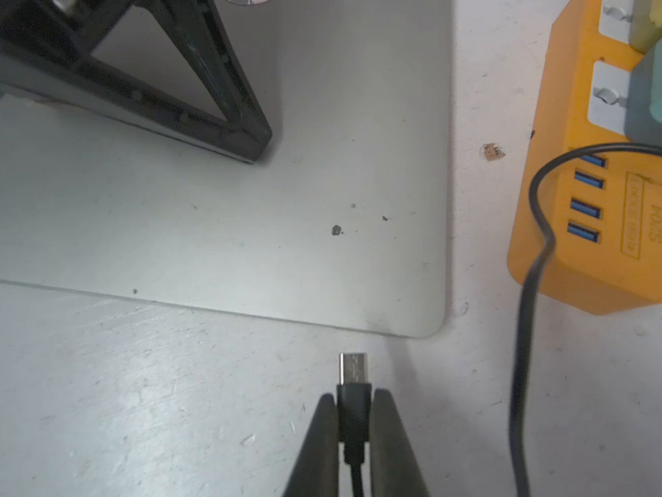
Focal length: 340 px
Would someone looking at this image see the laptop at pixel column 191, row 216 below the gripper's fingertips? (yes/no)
no
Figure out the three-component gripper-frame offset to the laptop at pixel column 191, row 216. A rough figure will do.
left 6 centimeters, up 2 centimeters, forward 7 centimeters
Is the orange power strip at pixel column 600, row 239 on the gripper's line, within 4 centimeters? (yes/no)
no
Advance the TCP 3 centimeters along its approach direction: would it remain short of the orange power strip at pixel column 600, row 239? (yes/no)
yes
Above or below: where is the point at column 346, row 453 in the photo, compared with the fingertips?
below
